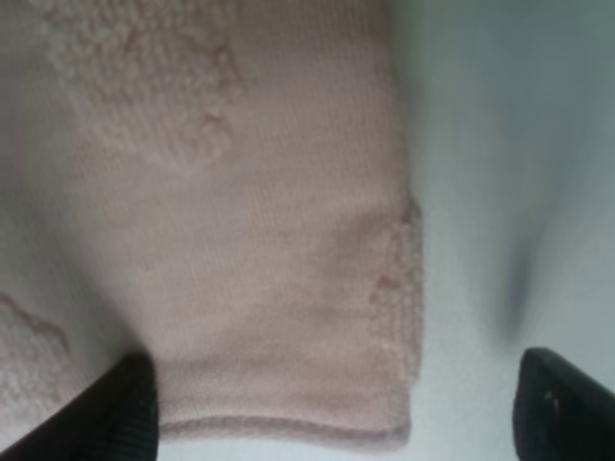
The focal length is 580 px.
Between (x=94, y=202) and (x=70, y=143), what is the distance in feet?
0.037

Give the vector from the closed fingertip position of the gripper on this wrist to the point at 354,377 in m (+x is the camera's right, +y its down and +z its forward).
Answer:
(0.006, 0.001, 0.004)

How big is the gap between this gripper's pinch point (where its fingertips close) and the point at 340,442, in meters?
0.022

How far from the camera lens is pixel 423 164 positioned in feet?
0.350

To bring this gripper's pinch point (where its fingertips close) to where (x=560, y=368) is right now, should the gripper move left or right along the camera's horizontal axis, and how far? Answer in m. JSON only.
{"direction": "right", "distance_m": 0.042}

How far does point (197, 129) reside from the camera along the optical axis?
9.9cm

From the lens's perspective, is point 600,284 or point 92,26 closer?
point 92,26

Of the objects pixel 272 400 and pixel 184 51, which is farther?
pixel 272 400

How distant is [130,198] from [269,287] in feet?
0.104

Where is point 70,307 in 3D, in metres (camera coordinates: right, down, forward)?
(-0.047, 0.014, 0.115)

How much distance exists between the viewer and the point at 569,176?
0.111 m

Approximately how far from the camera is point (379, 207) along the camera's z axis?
108 millimetres

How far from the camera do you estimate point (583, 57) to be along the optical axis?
0.330 feet

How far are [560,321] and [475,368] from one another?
0.021m

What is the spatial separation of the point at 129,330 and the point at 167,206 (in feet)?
0.096

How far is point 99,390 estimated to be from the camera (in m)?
0.103

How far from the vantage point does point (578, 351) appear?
0.132 meters

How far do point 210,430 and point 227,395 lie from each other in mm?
12

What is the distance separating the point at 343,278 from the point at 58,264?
5.5 centimetres

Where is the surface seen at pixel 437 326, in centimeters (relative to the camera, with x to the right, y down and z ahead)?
(2.7, 2.0, 12.4)

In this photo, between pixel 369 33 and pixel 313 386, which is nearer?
pixel 369 33

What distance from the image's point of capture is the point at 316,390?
129 mm

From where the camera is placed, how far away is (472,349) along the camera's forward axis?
128 millimetres

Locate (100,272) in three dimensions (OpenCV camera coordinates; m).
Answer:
(-0.041, 0.007, 0.112)
